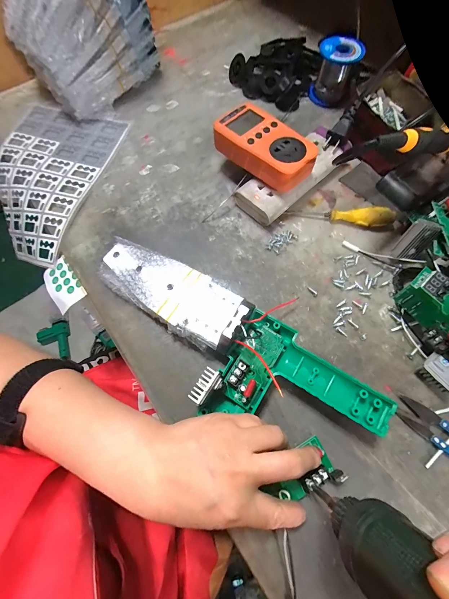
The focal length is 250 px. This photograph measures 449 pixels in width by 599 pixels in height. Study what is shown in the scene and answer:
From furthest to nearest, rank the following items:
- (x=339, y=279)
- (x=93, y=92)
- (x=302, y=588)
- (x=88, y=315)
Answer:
(x=88, y=315), (x=93, y=92), (x=339, y=279), (x=302, y=588)

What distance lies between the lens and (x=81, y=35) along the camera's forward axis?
33.8cm

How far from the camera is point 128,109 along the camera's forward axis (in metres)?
0.415

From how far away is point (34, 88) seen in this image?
1.385 feet

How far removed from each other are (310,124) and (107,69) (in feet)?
1.058

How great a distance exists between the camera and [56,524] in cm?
17.7

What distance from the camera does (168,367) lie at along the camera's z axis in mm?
269

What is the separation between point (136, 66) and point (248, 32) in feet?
0.766

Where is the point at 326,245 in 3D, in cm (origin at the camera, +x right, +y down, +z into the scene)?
(13.0, -6.9, 32.1)

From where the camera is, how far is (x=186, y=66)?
1.446 feet

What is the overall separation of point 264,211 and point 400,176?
197 mm

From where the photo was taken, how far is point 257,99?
41.8 cm

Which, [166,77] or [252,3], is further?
[252,3]

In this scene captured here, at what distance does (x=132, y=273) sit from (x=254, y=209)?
6.73 inches

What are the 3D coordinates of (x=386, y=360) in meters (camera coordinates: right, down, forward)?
(0.173, 0.065, 0.268)

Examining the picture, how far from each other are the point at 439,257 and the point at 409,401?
16.0 centimetres

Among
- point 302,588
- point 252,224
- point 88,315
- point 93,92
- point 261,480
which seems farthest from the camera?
point 88,315

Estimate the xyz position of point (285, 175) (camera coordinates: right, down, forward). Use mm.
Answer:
(70, -141, 287)

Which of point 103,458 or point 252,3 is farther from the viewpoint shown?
point 252,3

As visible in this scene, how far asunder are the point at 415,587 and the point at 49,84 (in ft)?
1.995

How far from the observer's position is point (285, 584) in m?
0.205

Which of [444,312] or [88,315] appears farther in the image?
[88,315]

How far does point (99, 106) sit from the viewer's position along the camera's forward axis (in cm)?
40.2
